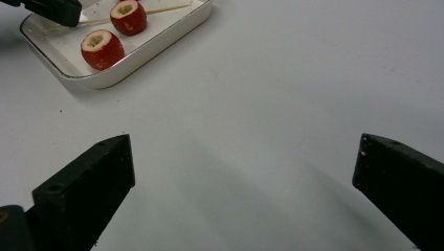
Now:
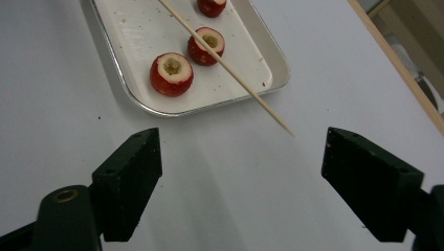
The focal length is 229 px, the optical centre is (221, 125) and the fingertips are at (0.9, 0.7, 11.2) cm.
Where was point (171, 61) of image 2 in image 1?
[93, 38]
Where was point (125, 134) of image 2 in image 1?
[85, 117]
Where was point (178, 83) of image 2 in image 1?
[102, 47]
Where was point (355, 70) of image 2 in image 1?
out of view
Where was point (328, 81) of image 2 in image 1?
out of view
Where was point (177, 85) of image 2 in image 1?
[102, 50]
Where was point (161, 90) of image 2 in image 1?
[97, 64]
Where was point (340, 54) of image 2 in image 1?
out of view
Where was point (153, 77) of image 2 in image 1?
[85, 57]
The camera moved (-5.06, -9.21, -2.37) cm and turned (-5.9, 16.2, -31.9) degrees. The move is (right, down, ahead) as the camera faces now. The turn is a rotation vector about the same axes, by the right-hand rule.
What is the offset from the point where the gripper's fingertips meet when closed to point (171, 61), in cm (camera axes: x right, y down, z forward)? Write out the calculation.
Same point in image 1: (93, 38)
Lens distortion: small
Corrected for the turn = (93, 38) rotated by (5.9, -16.2, 31.9) degrees = (79, -101)
Shift in y = -101 - 61 = -162 px
Pixels from centre = -101 - 125 = -226 px
Depth = (focal length * move down - pixels from centre * move ahead) / shift = (229 * (-9.21) - (-226) * (-2.37)) / (-162) = (-2109.09 - 535.62) / (-162) = -2644.71 / (-162) = 16.3 cm
Right of the camera = (x - centre x) * depth / focal length = (171 - 221) * 16.3 / 229 = -3.6 cm
Down from the camera = (y - centre y) * depth / focal length = (61 - 125) * 16.3 / 229 = -4.6 cm
Offset = (right, down, depth) - fingertips = (-3.6, -4.6, 16.3) - (0.9, 0.7, 11.2) = (-4.5, -5.3, 5.1) cm
Is that point where the fingertips would close? no
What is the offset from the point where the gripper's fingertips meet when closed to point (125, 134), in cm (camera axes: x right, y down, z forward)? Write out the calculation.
Same point in image 1: (85, 117)
Lens distortion: small
Corrected for the turn = (85, 117) rotated by (5.9, -16.2, 31.9) degrees = (16, -22)
Shift in y = -22 - 134 = -156 px
Pixels from centre = -22 - 125 = -147 px
Depth = (focal length * move down - pixels from centre * move ahead) / shift = (229 * (-9.21) - (-147) * (-2.37)) / (-156) = (-2109.09 - 348.39) / (-156) = -2457.48 / (-156) = 15.8 cm
Right of the camera = (x - centre x) * depth / focal length = (125 - 221) * 15.8 / 229 = -6.6 cm
Down from the camera = (y - centre y) * depth / focal length = (134 - 125) * 15.8 / 229 = 0.6 cm
Offset = (right, down, depth) - fingertips = (-6.6, 0.6, 15.8) - (0.9, 0.7, 11.2) = (-7.5, -0.1, 4.6) cm
Is that point where the fingertips would close? no
